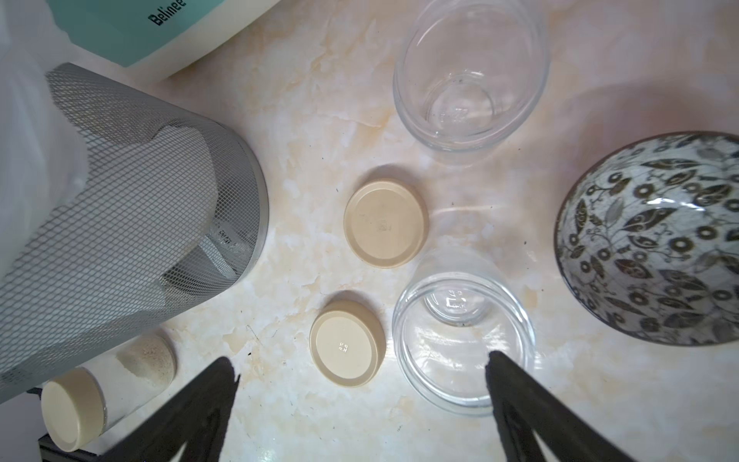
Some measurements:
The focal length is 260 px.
Let me check the distance from the surface at (151, 294) to the surface at (349, 24). approximately 29.9 cm
Need the closer of the surface at (151, 294) and the surface at (201, 384) to the camera. the surface at (201, 384)
Please give distance of the surface at (91, 428) from the surface at (201, 384). approximately 39.0 cm
Which is the more distant of the surface at (349, 24) and the surface at (120, 234)? the surface at (349, 24)
Check whether the distance from the camera to the surface at (91, 428) exceeds 20 cm. yes
Which one's nearer, the surface at (143, 176) or the surface at (462, 83)? the surface at (143, 176)
